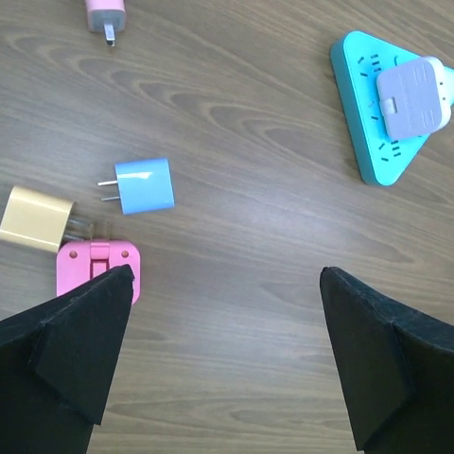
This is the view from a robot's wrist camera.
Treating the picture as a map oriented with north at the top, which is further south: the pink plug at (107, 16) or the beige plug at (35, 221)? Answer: the beige plug
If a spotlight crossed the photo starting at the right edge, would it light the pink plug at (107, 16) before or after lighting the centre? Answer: after
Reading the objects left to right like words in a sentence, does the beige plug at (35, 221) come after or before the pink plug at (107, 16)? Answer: before
